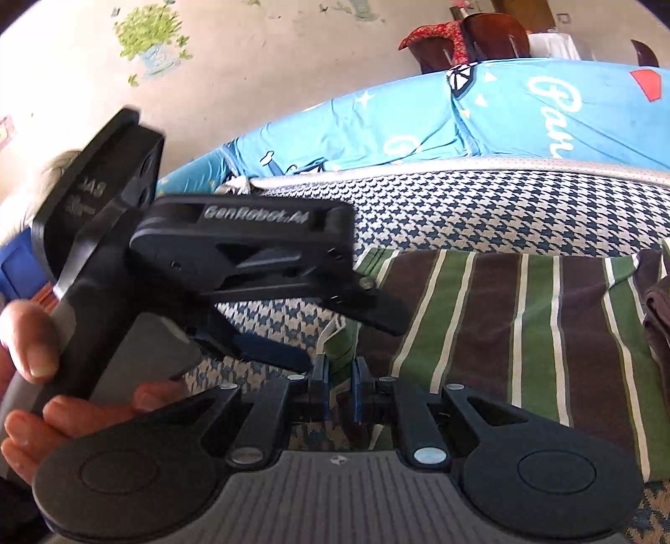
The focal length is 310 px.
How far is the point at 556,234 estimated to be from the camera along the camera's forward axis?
223mm

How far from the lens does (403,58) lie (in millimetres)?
1527

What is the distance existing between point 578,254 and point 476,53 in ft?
4.95

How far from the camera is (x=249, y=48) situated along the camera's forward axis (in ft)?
3.68

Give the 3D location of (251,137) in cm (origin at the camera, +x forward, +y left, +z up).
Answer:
(75.7, 23.7, 42.1)

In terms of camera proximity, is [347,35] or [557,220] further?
[347,35]

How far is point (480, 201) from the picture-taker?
313 millimetres

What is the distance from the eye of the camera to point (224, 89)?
114.9 cm

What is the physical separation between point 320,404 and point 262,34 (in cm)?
169.7

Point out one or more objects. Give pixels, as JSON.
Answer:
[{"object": "plant decal", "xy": [153, 35]}]

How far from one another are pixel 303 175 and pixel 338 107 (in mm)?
169

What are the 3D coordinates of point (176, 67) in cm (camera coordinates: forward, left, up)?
(99.5, 72.3, 100.5)

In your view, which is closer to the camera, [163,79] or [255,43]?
[163,79]

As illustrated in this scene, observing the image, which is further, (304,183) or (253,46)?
(253,46)

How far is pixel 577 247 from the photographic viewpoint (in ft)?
0.66

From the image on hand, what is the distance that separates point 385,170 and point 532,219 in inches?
12.31

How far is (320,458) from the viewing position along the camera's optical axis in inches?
2.20

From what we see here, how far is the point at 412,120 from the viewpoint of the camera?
46.0 centimetres
